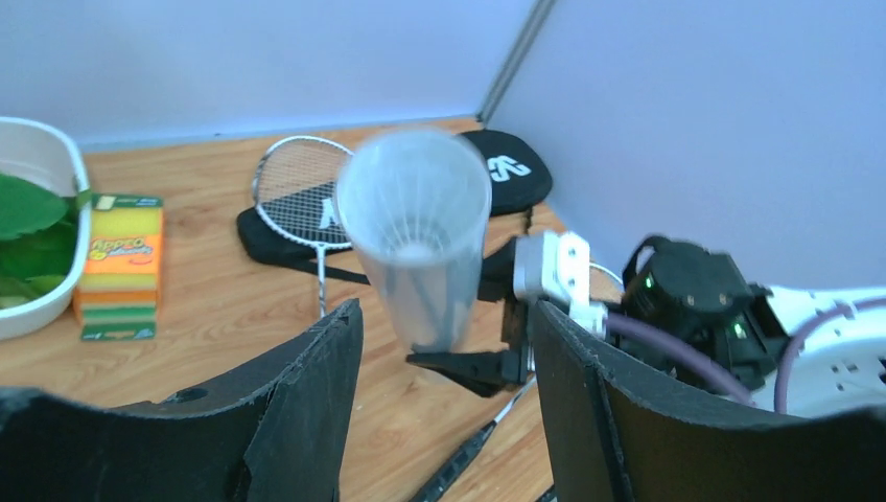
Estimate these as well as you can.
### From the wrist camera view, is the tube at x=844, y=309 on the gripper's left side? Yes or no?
no

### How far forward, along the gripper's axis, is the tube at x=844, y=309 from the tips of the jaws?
11.0 centimeters

